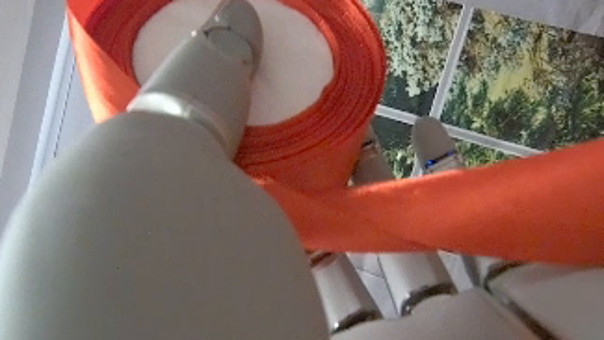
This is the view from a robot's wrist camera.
**Question:** How far would I have to move to get from the point at (13,117) to the point at (497,43) in a straight line? (in m) Number only.
**Answer:** 0.604

**Question:** the camera and the point at (502,56) more than 0.9 m apart? Yes or no?
**Answer:** No

**Question:** Give me the direct distance from the point at (396,164) to the point at (508,151). (in m) Number only.
**Answer:** 0.114

**Question:** Can you tell how far the point at (17,86) is from the camera? (in m) Number only.
**Answer:** 0.570

**Question:** How far back from the lens is the point at (497,43)? (in m) Number only.
**Answer:** 0.438

**Question:** I'm trying to figure out if the point at (13,117) or the point at (508,151) is closer to the camera. Which?
**Answer:** point at (508,151)

**Question:** In this photo, does the point at (545,147) lie less than 0.2 m from the point the shot was taken from? Yes or no?
**Answer:** No

